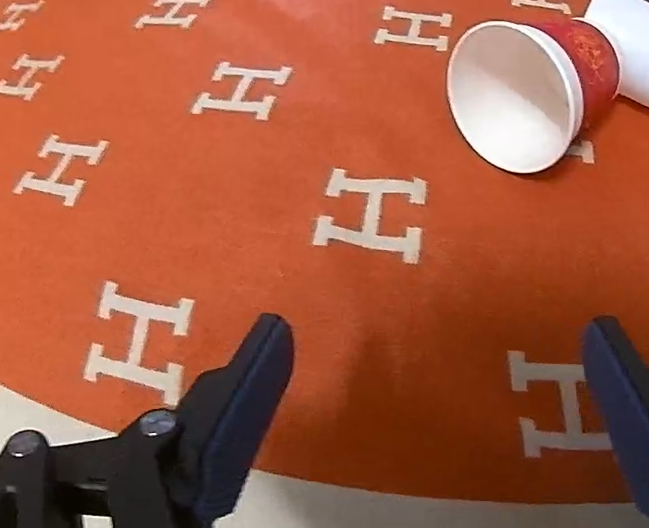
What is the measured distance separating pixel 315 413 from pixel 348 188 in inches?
4.20

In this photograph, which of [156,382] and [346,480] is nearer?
[346,480]

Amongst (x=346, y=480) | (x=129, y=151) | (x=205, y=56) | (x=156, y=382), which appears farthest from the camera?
(x=205, y=56)

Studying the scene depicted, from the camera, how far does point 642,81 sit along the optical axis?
23.0 cm

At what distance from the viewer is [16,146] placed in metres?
0.271

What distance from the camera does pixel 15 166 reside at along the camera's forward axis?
262mm

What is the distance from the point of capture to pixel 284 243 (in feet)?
0.740

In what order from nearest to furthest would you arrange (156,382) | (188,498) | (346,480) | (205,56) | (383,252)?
(188,498) < (346,480) < (156,382) < (383,252) < (205,56)

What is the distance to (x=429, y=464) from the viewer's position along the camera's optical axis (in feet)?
0.571

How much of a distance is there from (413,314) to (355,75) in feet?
0.496

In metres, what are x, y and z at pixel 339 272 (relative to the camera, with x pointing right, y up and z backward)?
(0.006, -0.004, -0.216)

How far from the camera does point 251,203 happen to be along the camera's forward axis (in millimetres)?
238

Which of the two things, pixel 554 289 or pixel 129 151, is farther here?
pixel 129 151

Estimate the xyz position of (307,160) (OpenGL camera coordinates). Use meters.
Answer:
(-0.009, 0.051, -0.249)

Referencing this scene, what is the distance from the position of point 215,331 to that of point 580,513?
0.160 m

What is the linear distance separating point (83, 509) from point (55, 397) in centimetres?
13.2

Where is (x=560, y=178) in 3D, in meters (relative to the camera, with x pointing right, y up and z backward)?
(0.119, 0.042, -0.233)

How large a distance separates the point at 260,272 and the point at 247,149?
73 millimetres

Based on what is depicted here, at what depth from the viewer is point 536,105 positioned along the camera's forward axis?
0.208 meters

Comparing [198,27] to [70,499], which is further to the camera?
[198,27]

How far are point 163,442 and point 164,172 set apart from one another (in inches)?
7.57

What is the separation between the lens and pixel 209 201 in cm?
24.0

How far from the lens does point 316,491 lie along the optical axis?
0.172 meters
